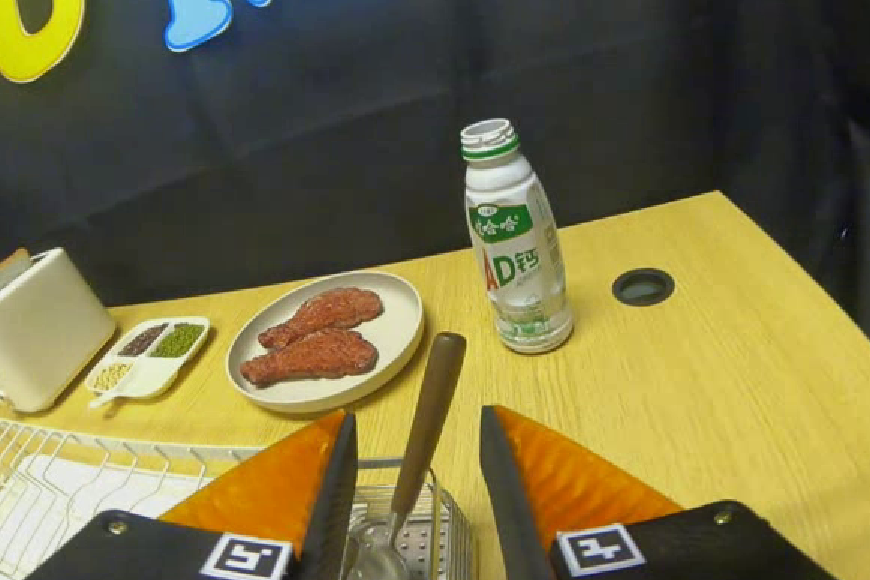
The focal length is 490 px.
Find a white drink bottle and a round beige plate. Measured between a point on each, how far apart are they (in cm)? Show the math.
White drink bottle: at (515, 239), depth ~ 30.8 cm
Round beige plate: at (396, 325), depth ~ 44.5 cm
Offset across the image ~ 12.8 cm
Depth offset = 44.5 - 30.8 = 13.7 cm
Total distance = sqrt(offset across the image**2 + depth offset**2) = sqrt(12.8**2 + 13.7**2) = 18.7 cm
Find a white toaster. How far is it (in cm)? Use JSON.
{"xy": [30, 330], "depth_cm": 47.2}
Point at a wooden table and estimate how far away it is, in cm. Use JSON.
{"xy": [761, 411], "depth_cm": 22.4}
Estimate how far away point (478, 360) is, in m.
0.376
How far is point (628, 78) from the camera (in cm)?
48.6
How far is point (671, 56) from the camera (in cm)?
46.8
